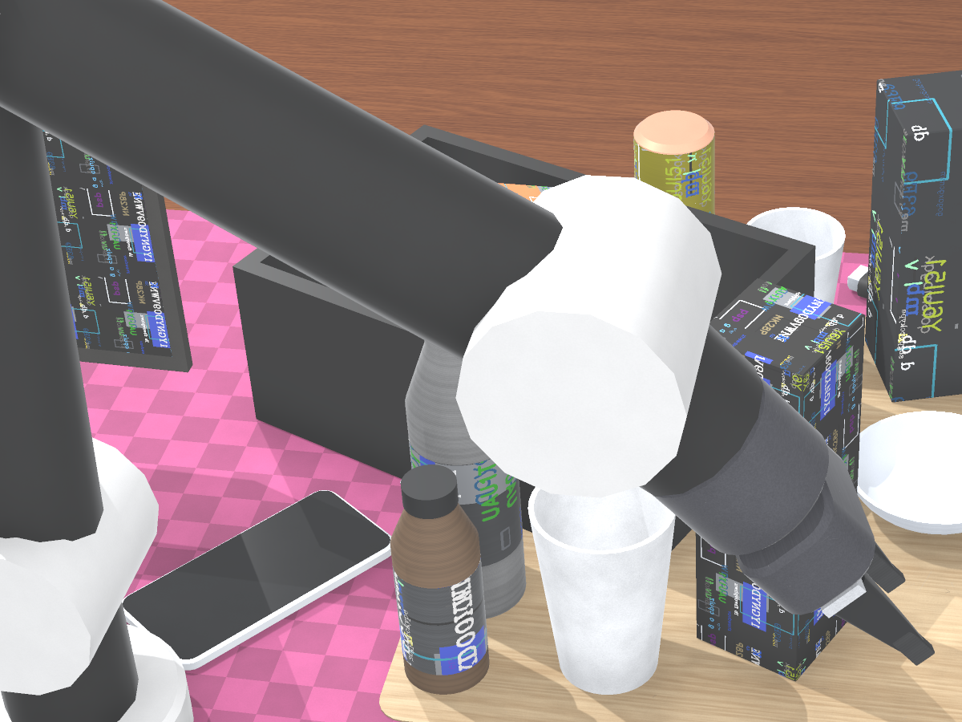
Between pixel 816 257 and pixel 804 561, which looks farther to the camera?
pixel 816 257

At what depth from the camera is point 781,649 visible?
1.225m

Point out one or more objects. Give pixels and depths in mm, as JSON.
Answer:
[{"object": "phone", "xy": [258, 578], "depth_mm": 1321}, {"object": "cup", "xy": [604, 586], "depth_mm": 1174}]

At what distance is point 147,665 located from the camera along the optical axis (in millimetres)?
1227

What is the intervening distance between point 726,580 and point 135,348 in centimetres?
40.2

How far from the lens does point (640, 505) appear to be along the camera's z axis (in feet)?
4.017

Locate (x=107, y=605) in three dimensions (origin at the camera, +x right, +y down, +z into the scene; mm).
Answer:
(-189, 123, 1127)

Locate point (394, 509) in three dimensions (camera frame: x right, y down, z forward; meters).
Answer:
(-0.053, 0.091, 1.377)

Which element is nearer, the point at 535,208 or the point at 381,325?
the point at 535,208

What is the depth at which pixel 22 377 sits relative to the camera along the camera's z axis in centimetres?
104.7

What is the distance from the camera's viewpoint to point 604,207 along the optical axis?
3.048 ft

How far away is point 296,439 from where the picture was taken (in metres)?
1.441

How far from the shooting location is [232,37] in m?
3.338

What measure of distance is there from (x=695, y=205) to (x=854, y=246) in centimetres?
134.7

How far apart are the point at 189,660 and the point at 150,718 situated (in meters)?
0.078

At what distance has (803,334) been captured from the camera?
113.6cm

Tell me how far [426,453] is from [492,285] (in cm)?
33.4

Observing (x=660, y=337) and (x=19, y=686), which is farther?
(x=19, y=686)
